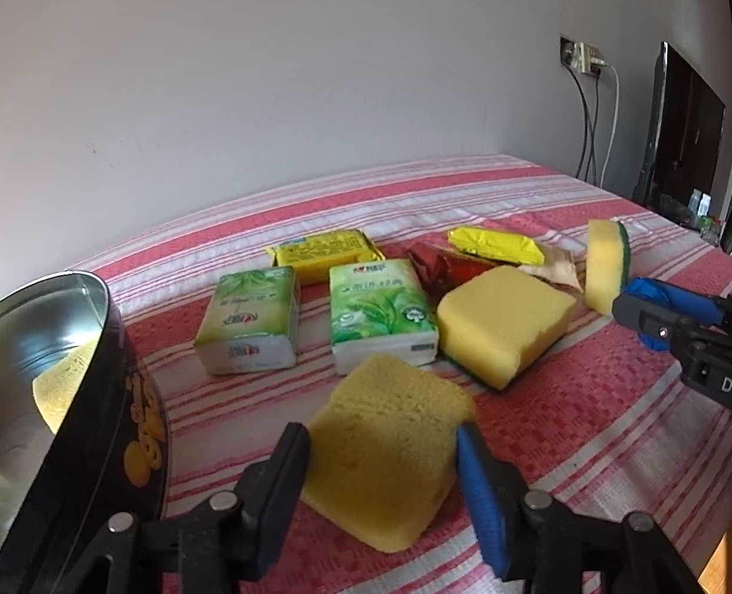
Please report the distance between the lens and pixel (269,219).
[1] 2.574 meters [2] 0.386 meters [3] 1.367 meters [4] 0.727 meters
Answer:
2
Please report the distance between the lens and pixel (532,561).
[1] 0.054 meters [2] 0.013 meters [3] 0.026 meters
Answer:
1
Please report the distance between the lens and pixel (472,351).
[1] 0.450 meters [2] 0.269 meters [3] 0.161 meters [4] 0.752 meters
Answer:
3
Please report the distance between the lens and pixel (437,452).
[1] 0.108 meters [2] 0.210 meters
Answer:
1
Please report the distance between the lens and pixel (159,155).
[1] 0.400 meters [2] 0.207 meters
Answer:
1
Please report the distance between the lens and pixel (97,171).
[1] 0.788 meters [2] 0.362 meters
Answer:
2
